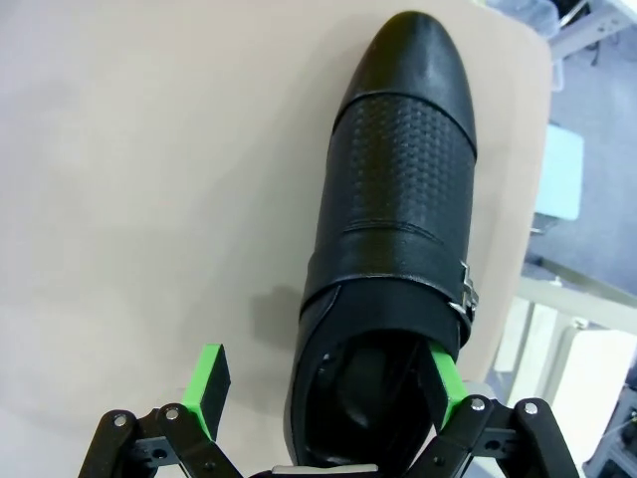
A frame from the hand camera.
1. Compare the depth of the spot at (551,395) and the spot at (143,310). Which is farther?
spot at (551,395)
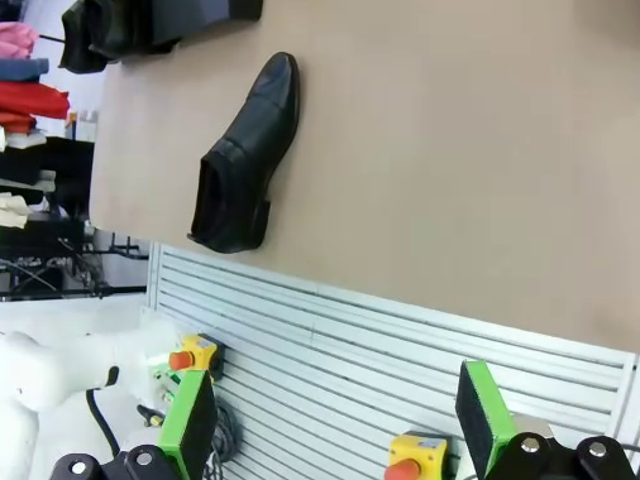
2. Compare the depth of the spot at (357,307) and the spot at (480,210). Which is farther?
spot at (357,307)
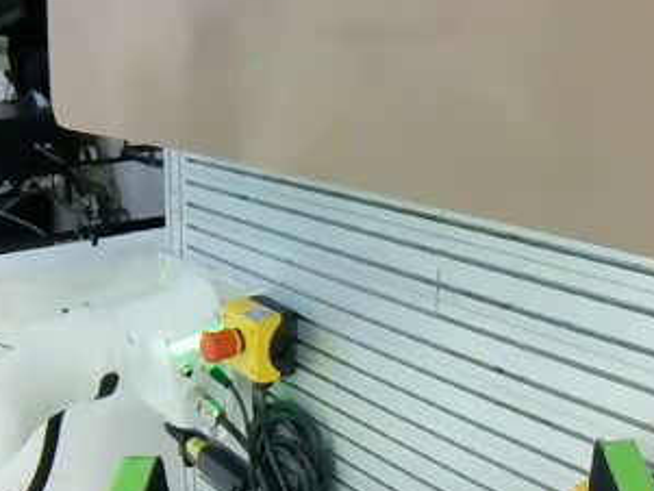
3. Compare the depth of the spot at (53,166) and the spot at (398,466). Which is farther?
spot at (53,166)
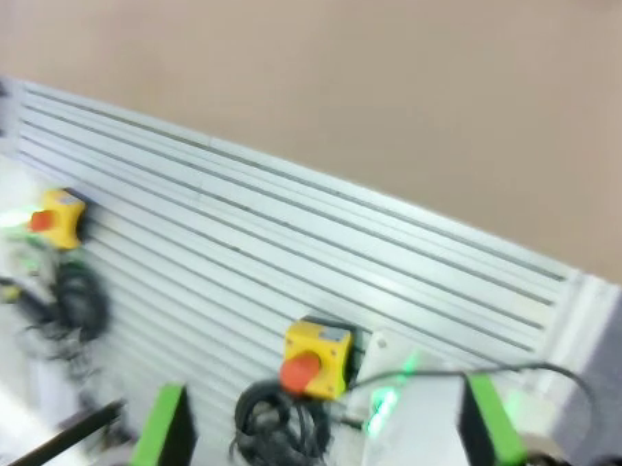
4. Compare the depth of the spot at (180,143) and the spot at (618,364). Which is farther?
spot at (618,364)
